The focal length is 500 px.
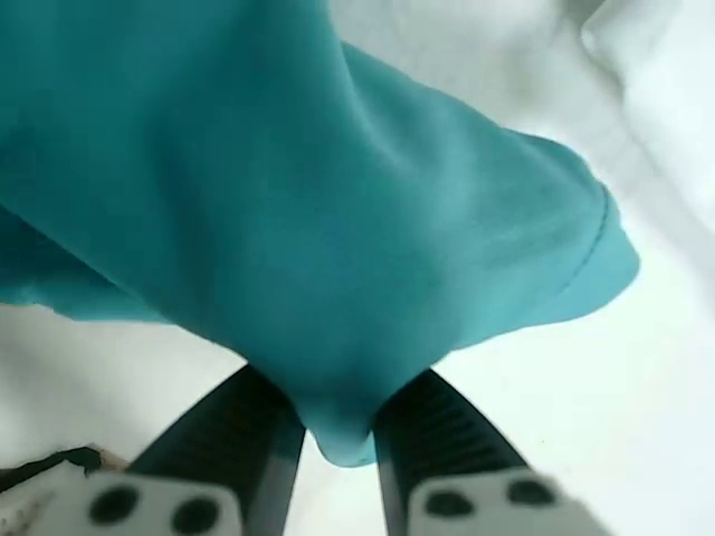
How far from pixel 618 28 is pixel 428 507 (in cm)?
13.8

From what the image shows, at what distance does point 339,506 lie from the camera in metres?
0.247

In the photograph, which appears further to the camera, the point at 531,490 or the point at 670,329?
the point at 670,329

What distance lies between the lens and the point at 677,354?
208 millimetres

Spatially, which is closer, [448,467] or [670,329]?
[448,467]

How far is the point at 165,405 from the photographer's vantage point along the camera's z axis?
22.5 cm

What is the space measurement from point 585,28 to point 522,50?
2.0 centimetres

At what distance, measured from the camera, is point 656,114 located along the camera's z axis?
15.0 cm

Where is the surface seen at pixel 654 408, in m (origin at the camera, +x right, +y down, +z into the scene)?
(0.123, 0.061, 0.219)

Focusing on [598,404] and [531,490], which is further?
[598,404]

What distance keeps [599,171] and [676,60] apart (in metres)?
0.043

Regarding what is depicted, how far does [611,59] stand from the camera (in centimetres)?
14.7

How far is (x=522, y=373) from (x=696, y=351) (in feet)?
0.231

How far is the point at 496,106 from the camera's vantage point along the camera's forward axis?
16.9 centimetres

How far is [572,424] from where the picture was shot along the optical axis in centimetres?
22.4

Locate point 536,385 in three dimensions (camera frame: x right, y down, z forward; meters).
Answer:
(0.071, 0.050, 0.216)

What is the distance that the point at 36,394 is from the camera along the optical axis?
0.224m
